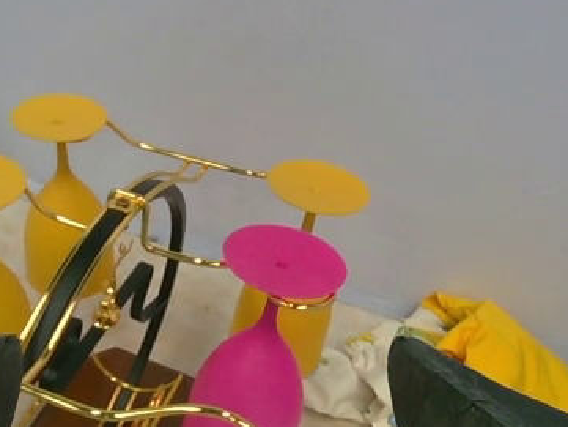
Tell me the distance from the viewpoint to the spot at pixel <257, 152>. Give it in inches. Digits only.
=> 28.3
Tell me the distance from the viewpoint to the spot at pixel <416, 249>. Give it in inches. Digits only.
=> 29.2
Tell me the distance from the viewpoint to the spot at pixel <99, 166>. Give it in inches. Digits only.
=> 30.4
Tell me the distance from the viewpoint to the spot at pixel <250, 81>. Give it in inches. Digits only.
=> 26.6
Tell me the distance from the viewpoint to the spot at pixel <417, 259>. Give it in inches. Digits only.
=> 29.5
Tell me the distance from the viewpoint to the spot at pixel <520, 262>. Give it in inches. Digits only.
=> 28.5
